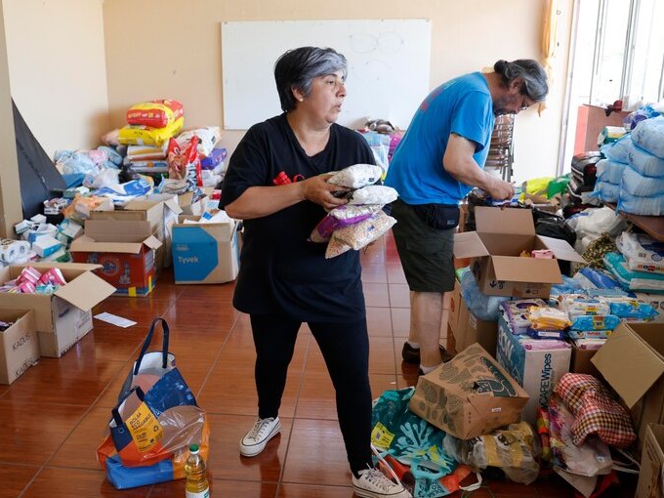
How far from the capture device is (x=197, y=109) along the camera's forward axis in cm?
658

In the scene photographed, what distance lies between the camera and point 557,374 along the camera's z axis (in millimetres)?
2300

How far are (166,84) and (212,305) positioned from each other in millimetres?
3588

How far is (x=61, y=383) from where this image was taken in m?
2.74

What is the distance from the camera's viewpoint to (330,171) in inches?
71.0

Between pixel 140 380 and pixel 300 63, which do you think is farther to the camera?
pixel 140 380

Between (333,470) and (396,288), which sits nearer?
(333,470)

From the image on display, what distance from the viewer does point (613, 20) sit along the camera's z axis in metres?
5.79

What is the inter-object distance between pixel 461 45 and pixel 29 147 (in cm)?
408

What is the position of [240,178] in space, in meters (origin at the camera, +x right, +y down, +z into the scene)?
(-0.25, -0.20, 1.76)

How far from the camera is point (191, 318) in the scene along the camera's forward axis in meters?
3.54

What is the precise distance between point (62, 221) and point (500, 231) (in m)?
2.95

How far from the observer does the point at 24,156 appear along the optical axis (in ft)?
14.5

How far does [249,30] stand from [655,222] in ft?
15.5

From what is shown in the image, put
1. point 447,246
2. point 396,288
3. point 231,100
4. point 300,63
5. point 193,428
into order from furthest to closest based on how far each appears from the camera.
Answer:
point 231,100, point 396,288, point 447,246, point 193,428, point 300,63

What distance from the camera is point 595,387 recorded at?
2117mm

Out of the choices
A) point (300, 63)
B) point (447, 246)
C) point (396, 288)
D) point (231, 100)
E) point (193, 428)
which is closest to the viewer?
point (300, 63)

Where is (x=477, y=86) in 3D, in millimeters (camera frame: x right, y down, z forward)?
(535, -601, 2393)

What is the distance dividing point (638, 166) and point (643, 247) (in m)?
0.34

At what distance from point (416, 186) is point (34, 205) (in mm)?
3010

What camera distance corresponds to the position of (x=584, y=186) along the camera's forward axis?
3.84 metres

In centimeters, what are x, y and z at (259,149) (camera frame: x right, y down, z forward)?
(-20, -28, 178)

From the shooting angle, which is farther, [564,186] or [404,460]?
[564,186]
